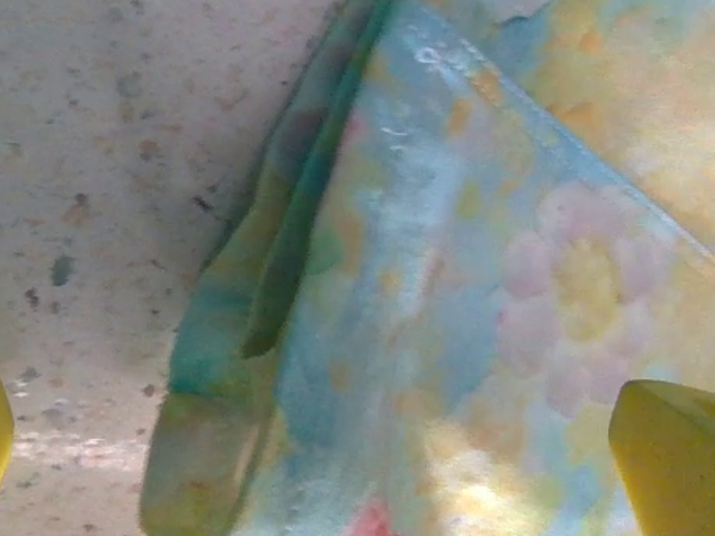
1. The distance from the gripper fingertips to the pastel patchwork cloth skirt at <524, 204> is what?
About 71 millimetres
